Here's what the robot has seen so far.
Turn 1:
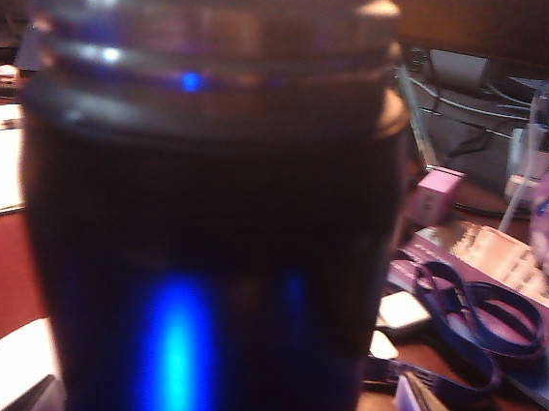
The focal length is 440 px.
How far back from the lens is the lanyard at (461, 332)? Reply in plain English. Depth: 260 millimeters.
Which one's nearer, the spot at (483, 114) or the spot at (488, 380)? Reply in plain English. The spot at (488, 380) sits closer.
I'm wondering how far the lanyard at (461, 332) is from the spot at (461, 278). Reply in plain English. The distance is about 48 millimeters.
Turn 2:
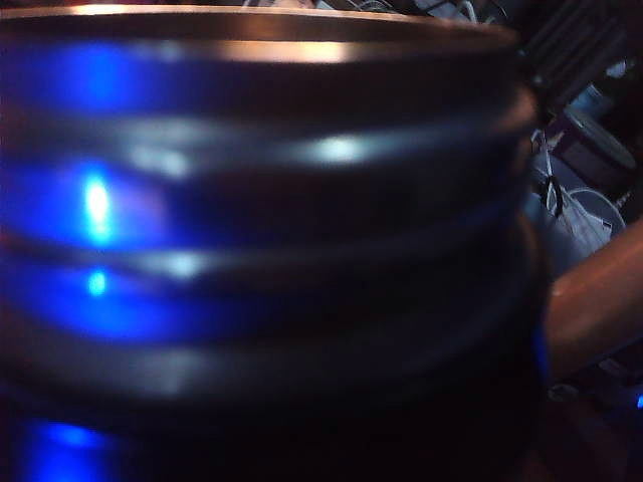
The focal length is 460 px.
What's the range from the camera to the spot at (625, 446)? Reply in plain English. Looks like 379 millimeters.
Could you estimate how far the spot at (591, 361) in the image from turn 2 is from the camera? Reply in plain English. It's about 279 millimeters away.
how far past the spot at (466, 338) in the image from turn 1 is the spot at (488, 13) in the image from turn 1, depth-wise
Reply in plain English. 214 millimeters, approximately.
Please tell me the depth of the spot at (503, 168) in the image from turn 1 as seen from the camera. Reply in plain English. Estimated at 574 millimeters.
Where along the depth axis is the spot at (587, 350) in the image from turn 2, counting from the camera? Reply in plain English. Roughly 279 millimeters.
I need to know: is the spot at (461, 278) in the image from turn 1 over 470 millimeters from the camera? nope
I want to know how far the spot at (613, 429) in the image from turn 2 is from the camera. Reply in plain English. Somewhere near 384 millimeters.
